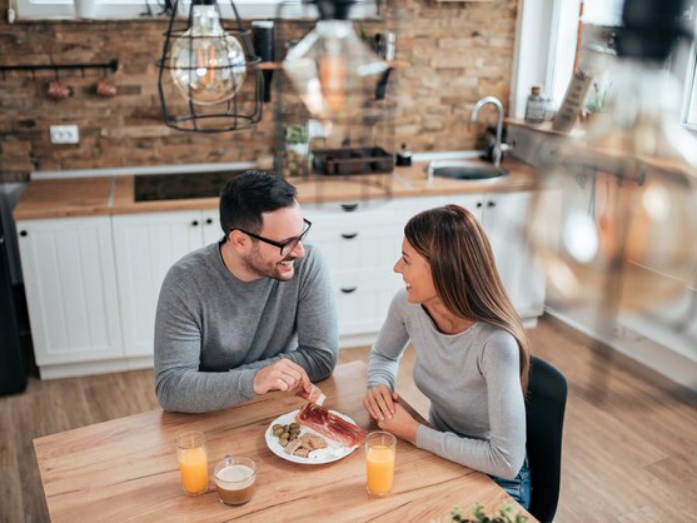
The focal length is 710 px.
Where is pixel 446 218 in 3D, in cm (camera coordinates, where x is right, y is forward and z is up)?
(23, 166, 10)

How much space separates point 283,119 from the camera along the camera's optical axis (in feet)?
3.45

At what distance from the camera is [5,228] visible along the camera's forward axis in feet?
11.6

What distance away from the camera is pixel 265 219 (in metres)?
1.81

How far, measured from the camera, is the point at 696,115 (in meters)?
0.38

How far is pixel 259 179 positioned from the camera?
72.4 inches

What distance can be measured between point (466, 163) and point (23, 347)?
2.54 metres

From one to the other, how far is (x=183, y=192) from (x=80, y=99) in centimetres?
72

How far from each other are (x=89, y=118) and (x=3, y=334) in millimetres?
1140

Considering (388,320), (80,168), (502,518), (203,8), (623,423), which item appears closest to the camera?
(502,518)

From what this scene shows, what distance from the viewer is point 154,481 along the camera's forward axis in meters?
1.48

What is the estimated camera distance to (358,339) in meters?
3.71

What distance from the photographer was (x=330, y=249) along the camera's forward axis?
11.3 feet

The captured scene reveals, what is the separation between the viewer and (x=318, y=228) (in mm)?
3400

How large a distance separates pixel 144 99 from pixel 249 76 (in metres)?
0.54

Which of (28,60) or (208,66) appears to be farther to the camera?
(28,60)

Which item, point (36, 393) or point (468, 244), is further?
point (36, 393)

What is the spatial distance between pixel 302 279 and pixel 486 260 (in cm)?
55

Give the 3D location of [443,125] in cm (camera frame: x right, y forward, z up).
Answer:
(54, 404, 77)

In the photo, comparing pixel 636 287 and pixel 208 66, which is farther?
pixel 208 66

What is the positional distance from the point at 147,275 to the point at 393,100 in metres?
1.58

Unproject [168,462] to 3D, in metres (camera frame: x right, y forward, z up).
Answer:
(-0.39, 1.54, -0.43)

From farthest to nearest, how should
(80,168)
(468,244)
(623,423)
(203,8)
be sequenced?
(80,168)
(623,423)
(468,244)
(203,8)
